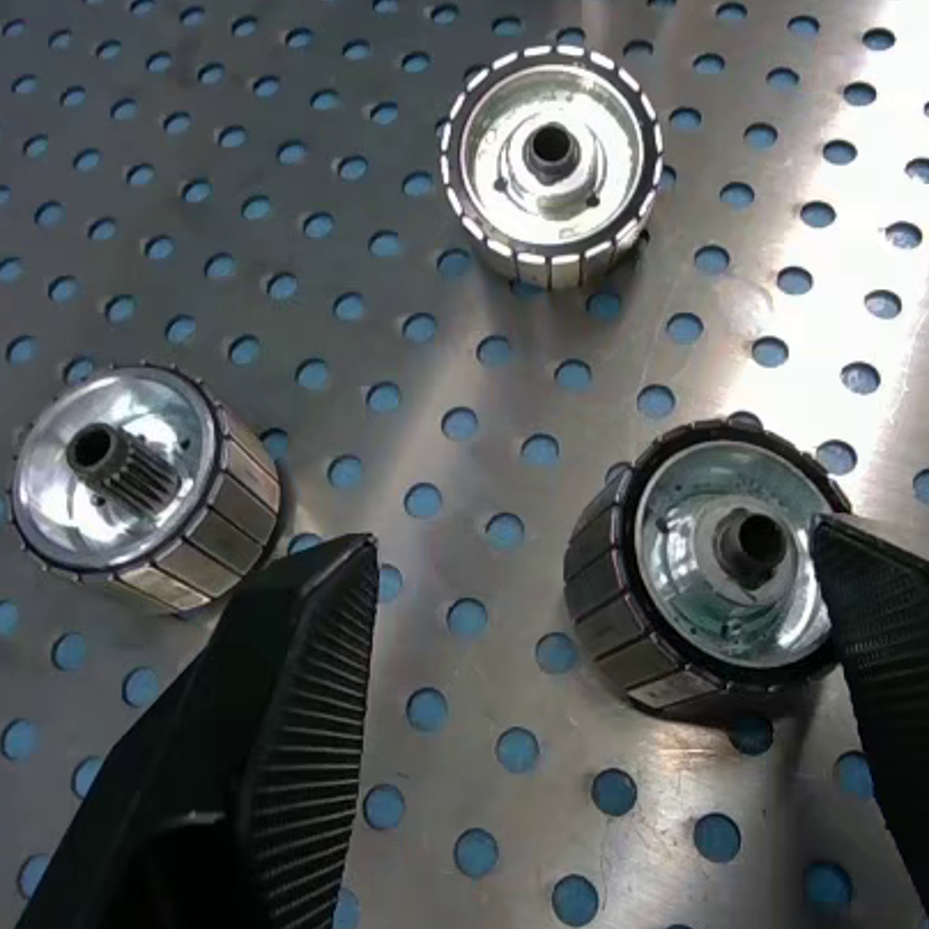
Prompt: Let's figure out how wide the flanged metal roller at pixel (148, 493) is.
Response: I'd say 4.4 centimeters.

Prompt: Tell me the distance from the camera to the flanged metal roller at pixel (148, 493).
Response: About 14.4 centimeters from the camera.

